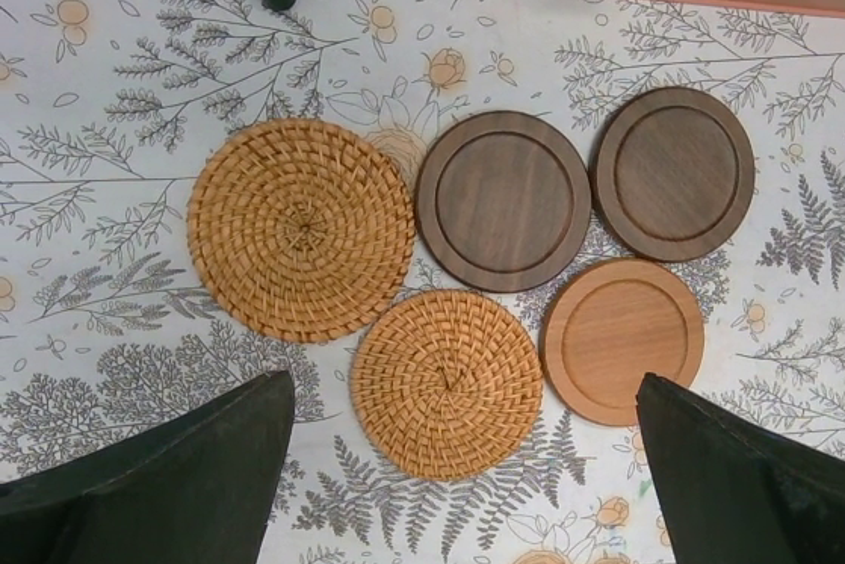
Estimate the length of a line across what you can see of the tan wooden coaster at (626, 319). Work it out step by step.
True span: about 8.8 cm
Edges: (555, 388), (688, 289)
Apparent span = sqrt((688 - 555)^2 + (388 - 289)^2) = 166 px
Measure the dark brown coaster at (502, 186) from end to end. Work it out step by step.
True span: about 8.8 cm
Edges: (504, 112), (504, 291)
Apparent span = 291 - 112 = 179 px
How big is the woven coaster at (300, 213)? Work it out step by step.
True span: about 10.7 cm
Edges: (191, 198), (409, 260)
Apparent span = sqrt((409 - 191)^2 + (260 - 198)^2) = 227 px
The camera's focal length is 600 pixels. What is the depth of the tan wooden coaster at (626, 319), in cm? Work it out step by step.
Distance = focal length * true span / apparent span = 600 * 8.8 / 166 = 31.8 cm
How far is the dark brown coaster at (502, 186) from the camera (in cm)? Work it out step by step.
Distance = focal length * true span / apparent span = 600 * 8.8 / 179 = 29.5 cm
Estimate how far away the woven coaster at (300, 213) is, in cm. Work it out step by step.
Distance = focal length * true span / apparent span = 600 * 10.7 / 227 = 28.3 cm
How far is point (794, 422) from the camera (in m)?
0.34
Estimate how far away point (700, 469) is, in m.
0.11
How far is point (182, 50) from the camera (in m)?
0.27
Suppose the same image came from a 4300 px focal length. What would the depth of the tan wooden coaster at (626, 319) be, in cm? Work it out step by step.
Distance = focal length * true span / apparent span = 4300 * 8.8 / 166 = 228.0 cm
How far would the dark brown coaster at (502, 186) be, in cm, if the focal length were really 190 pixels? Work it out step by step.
Distance = focal length * true span / apparent span = 190 * 8.8 / 179 = 9.3 cm
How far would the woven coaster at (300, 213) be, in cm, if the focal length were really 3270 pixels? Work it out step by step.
Distance = focal length * true span / apparent span = 3270 * 10.7 / 227 = 154.1 cm
